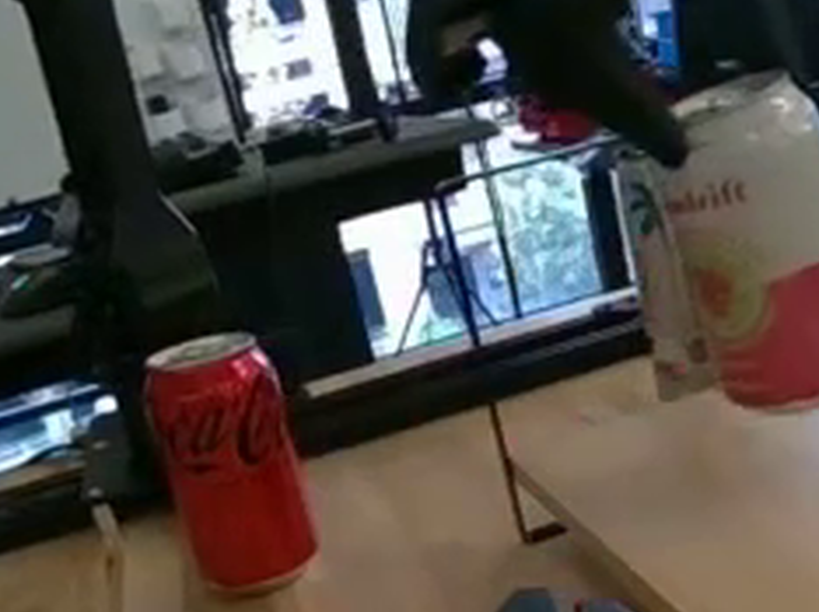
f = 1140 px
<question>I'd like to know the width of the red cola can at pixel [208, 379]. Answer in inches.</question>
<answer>about 2.4in</answer>
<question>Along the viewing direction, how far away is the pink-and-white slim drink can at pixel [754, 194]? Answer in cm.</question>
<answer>about 43.7cm</answer>
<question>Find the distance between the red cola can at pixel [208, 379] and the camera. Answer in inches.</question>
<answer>about 21.2in</answer>
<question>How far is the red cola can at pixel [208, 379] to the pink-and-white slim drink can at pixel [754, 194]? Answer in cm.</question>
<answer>about 26.4cm</answer>
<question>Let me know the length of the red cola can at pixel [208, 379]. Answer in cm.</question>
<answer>about 12.9cm</answer>
